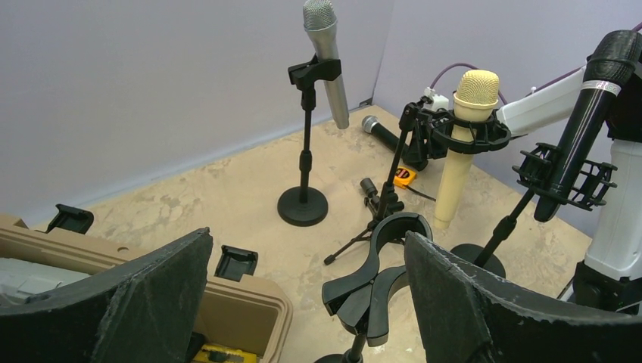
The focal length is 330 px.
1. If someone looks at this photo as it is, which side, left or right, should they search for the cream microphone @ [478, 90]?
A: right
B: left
A: right
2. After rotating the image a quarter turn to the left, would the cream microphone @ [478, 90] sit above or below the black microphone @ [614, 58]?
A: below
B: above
A: below
